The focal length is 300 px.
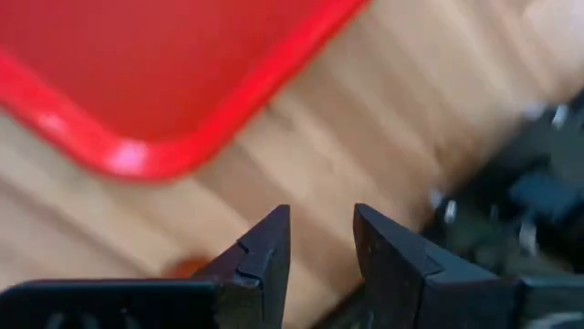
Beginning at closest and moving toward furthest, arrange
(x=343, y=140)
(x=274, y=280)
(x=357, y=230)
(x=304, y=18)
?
(x=274, y=280) < (x=357, y=230) < (x=304, y=18) < (x=343, y=140)

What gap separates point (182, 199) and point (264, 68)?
123 millimetres

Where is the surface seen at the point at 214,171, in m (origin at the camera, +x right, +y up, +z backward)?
(-0.064, -0.004, -0.233)

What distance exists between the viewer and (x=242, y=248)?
7.0 centimetres

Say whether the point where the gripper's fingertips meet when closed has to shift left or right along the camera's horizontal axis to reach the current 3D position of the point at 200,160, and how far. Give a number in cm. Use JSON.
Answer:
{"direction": "left", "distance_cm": 7.8}

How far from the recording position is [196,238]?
0.825 ft

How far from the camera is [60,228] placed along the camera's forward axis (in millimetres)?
238

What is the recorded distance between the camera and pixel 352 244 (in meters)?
0.268

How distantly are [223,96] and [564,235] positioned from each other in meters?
0.244

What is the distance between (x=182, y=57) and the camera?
0.663 feet

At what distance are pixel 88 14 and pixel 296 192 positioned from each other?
0.189 m

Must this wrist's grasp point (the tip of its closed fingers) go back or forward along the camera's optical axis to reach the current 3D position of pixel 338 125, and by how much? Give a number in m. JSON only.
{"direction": "forward", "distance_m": 0.122}

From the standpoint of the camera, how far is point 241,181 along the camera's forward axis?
0.238m

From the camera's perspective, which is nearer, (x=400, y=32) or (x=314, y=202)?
(x=400, y=32)

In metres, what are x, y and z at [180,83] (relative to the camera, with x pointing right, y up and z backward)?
(-0.082, 0.058, -0.208)

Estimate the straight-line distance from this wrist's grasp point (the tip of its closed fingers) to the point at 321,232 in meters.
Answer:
0.158

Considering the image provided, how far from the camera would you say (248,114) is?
202 mm

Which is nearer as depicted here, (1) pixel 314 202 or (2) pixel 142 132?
(2) pixel 142 132

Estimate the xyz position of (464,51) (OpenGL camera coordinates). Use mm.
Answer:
(127, 87, -223)

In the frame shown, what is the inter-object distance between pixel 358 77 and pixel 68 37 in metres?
0.198

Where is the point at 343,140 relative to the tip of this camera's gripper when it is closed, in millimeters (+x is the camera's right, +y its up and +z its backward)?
(27, 39, -127)

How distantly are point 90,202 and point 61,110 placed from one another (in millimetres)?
75

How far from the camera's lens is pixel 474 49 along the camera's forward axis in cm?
22.3

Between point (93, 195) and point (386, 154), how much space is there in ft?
0.779

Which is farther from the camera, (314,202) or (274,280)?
(314,202)

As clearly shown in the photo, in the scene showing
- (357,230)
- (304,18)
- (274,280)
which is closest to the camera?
(274,280)

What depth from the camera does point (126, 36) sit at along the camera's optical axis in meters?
0.194
